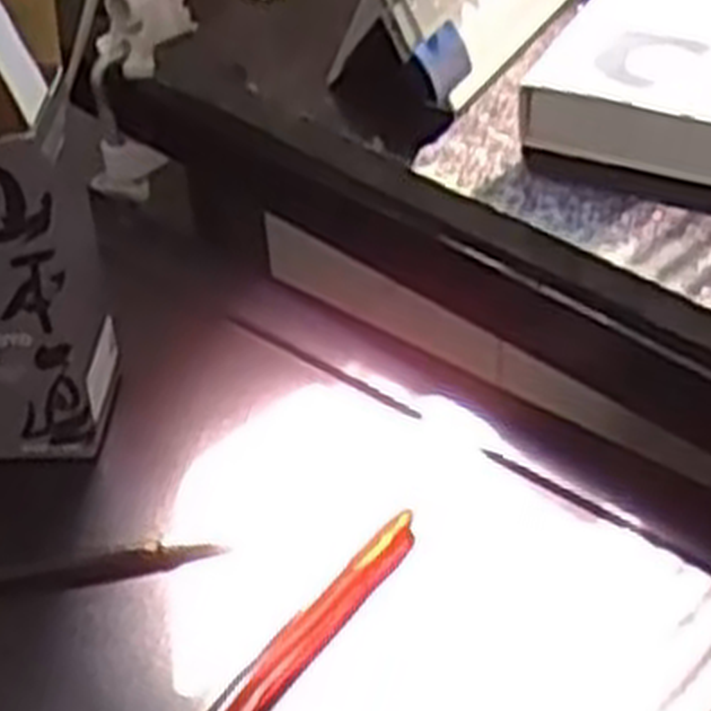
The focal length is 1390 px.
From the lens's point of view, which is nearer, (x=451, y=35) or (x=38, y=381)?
(x=38, y=381)

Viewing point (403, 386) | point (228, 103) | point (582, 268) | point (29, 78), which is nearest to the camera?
point (29, 78)

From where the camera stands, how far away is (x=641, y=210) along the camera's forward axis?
1.608ft

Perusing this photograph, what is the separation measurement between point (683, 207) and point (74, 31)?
0.304 meters

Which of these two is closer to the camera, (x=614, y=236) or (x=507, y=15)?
(x=614, y=236)

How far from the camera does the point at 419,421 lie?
52.7cm

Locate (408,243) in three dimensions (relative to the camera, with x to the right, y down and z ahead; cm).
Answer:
(2.0, -4.4, 53.9)

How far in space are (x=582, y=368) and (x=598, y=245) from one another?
46 millimetres

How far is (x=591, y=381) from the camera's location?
50.0cm

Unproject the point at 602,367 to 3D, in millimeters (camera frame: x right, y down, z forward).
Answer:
(87, 4, 494)

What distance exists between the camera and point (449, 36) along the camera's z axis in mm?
554

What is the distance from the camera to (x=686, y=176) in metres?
0.508

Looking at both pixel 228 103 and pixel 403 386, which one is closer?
pixel 403 386

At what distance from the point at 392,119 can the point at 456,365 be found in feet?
0.362

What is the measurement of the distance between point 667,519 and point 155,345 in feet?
0.711

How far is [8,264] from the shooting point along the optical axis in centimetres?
46.1

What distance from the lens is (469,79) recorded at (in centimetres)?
56.5

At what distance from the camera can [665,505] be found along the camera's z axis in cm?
47.1

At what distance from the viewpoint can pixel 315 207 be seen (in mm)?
578

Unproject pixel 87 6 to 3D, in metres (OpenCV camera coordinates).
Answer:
(-0.122, -0.159, 0.628)

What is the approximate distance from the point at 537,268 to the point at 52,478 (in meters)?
0.195

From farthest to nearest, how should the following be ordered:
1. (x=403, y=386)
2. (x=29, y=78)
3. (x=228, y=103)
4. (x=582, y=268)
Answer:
(x=228, y=103) → (x=403, y=386) → (x=582, y=268) → (x=29, y=78)

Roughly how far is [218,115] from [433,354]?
149mm
